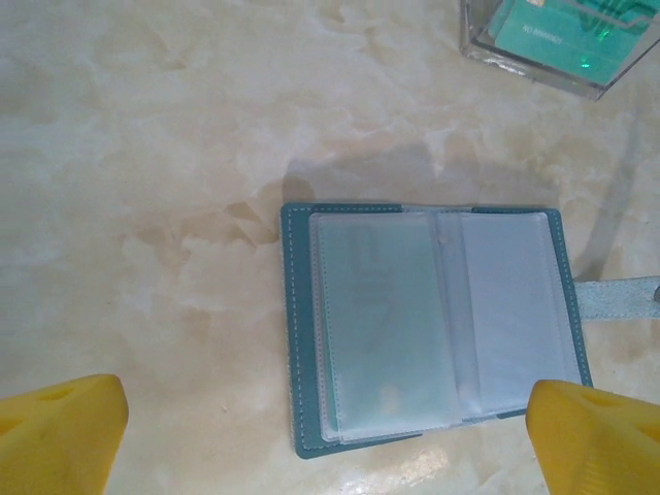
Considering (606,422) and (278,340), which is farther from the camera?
(278,340)

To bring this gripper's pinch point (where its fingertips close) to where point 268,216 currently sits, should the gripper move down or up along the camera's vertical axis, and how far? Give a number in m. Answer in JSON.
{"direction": "up", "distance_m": 0.049}

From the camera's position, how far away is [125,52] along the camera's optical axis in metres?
0.17

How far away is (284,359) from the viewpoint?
0.17m

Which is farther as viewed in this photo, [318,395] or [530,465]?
[530,465]

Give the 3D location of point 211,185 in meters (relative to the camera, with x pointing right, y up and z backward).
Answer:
(-0.047, 0.028, -0.171)

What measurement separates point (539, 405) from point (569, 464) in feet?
0.04

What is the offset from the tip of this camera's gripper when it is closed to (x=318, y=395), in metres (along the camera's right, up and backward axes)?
(-0.003, -0.023, -0.067)

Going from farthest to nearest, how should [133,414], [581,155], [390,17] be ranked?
[581,155] → [390,17] → [133,414]

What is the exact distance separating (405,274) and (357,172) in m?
0.05

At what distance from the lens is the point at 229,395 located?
0.520ft

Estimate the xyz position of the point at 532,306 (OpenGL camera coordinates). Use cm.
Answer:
(10.5, -2.8, -20.3)

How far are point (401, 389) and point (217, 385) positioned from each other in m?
0.08

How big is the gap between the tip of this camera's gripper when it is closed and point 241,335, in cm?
7.8

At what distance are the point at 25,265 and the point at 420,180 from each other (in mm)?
173

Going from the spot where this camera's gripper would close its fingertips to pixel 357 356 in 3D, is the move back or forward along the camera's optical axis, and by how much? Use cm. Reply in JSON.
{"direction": "forward", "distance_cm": 7.3}

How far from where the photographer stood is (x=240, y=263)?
16.9 cm

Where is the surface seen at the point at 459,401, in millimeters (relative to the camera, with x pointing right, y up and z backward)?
(61, -67, -180)

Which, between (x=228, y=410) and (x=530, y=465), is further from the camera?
(x=530, y=465)

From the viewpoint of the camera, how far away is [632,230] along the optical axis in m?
0.25

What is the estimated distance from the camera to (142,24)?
174 mm

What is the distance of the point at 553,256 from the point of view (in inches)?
8.44

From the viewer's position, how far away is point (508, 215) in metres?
0.21

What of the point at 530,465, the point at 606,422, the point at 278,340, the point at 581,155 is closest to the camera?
the point at 606,422

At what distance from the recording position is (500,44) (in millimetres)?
227

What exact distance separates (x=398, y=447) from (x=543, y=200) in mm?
157

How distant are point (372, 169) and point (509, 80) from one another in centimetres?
11.4
